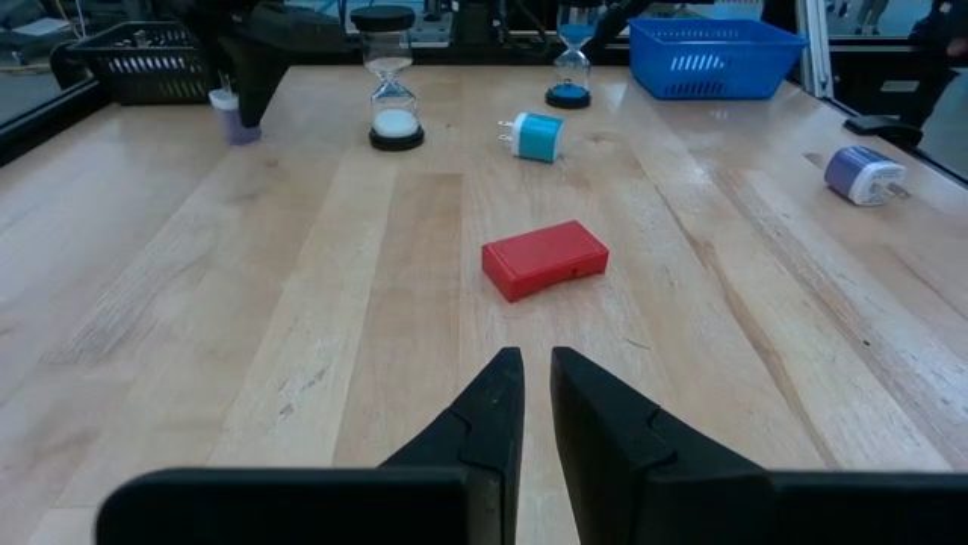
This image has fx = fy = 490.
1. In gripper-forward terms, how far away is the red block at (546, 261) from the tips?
The red block at (546, 261) is 0.148 metres ahead.
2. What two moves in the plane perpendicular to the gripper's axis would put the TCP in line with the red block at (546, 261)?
Shift 0.020 metres right and 0.024 metres down.
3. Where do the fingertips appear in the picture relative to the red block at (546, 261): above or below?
In the picture, the fingertips are below the red block at (546, 261).
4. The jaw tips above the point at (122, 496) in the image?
Yes.
